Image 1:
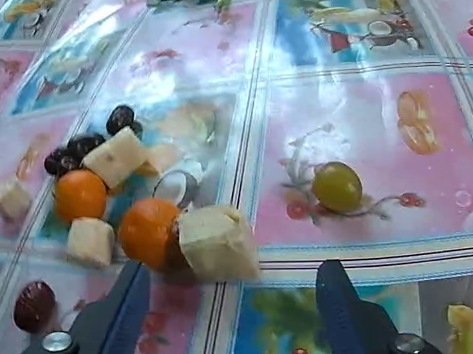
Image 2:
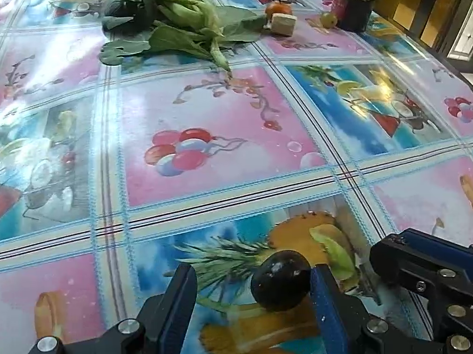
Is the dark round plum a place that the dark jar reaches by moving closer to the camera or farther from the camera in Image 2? closer
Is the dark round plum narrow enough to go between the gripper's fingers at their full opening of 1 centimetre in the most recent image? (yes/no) no
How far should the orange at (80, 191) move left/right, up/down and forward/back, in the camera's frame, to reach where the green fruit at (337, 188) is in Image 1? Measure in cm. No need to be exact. right: 14 centimetres; up: 0 centimetres; back: 3 centimetres
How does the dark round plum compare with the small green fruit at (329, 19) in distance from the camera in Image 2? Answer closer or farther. closer
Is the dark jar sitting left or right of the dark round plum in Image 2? right
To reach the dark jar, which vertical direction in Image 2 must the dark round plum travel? up
